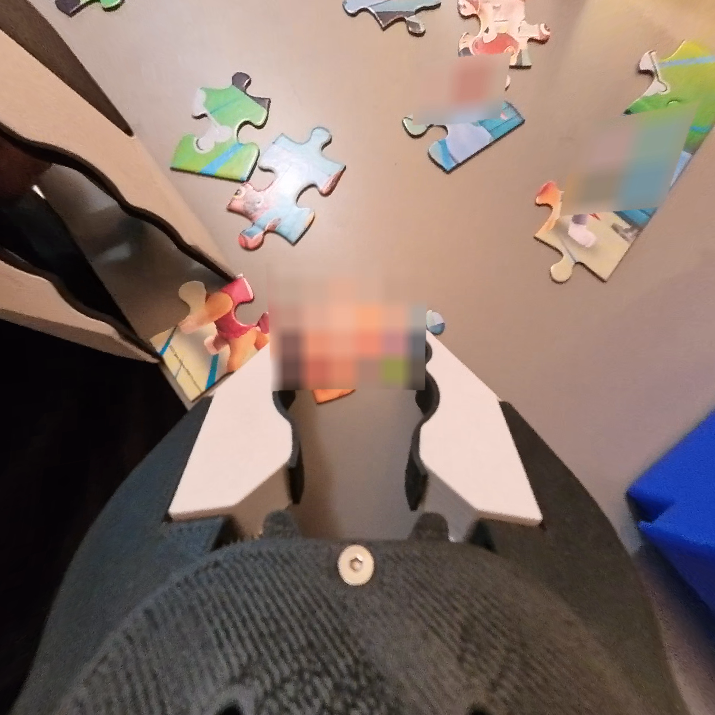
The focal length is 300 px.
Query: Find the distance between the blue box at (681, 522) and the camera. Measure in millimeters. Leave out the unit.
Result: 106
Query: Find the distance between point (309, 100) and the camera. Measure in millimeters. Leave out the unit.
Result: 182
Query: Find the distance between point (58, 353) and the camera. Measure in millimeters. Leave out the unit.
Result: 181
Query: Find the distance between point (19, 393) and the camera. Measure in millimeters. Leave out the unit.
Result: 166
